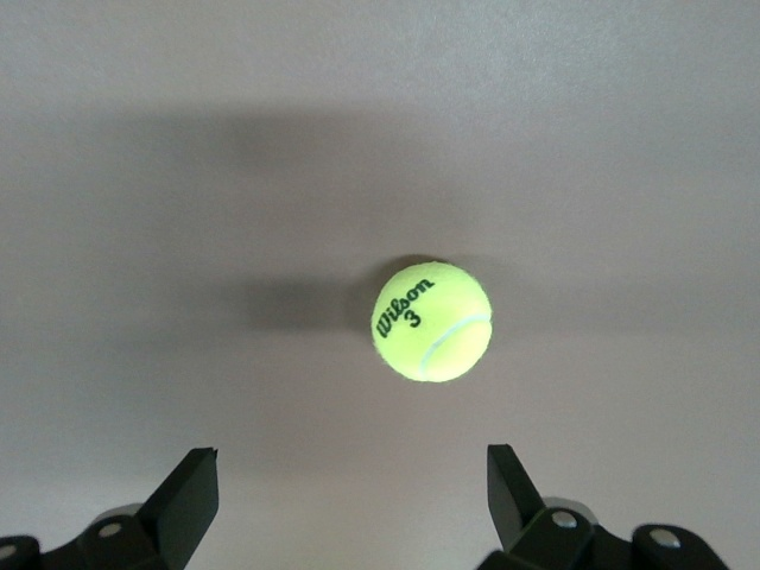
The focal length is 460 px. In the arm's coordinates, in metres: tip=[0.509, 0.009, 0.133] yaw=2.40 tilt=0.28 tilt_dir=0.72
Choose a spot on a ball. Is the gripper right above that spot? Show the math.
Ball: pixel (431, 321)
Spot straight below the gripper: (369, 297)
Offset right in the image: about 0.034 m
Offset up in the image: about 0.012 m (as if seen from straight overhead; perspective puts the point's pixel below the landing spot)
Image right, in the arm's axes = (cos(yaw), sin(yaw)) = (cos(2.40), sin(2.40)) = (-0.737, 0.675)
Image up, in the arm's axes = (-sin(yaw), cos(yaw)) = (-0.675, -0.737)
Move = offset right * image right + offset up * image up = 0.034 * (-0.737, 0.675) + 0.012 * (-0.675, -0.737) = (-0.033, 0.014) m
Target = tip + move = (0.509, 0.009) + (-0.033, 0.014) = (0.476, 0.023) m
Distance to move = sqrt((-0.033)^2 + 0.014^2) = 0.036 m
Lined up (within 0.02 m)? 0.036 >= 0.02, so no
